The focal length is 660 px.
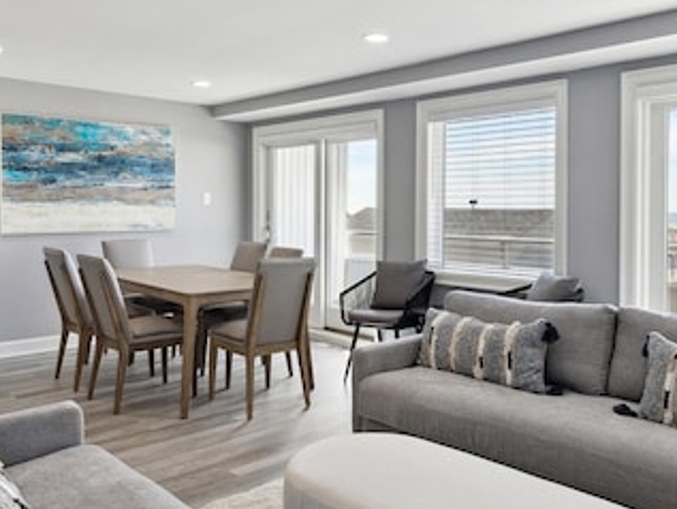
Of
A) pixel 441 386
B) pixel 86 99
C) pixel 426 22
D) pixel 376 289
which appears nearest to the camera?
pixel 441 386

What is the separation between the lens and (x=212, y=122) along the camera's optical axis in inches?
271

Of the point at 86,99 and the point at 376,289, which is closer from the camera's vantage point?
the point at 376,289

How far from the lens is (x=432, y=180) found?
17.1 ft

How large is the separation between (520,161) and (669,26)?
4.99 ft

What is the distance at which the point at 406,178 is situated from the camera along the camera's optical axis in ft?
17.6

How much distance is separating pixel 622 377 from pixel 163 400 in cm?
287

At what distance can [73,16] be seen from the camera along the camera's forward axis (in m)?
3.74

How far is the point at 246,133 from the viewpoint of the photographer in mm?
7164

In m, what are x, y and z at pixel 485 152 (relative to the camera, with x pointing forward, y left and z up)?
(4.83, -1.12, 0.76)

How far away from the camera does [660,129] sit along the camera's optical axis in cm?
381

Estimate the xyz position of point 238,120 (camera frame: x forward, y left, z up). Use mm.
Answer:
(6980, 1021, 1406)

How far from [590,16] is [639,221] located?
50.1 inches

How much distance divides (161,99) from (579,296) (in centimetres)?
441

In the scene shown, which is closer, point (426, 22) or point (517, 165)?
point (426, 22)

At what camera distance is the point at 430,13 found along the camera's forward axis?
3.46m

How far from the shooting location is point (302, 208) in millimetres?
6651

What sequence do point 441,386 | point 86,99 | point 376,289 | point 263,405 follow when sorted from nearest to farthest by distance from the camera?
point 441,386 < point 263,405 < point 376,289 < point 86,99

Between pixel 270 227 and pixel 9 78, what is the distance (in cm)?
268

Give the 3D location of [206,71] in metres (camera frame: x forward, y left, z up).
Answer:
(5.14, 1.00, 1.41)

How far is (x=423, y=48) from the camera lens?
4.22m

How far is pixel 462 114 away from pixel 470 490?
11.6 feet

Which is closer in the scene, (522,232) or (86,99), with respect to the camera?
(522,232)
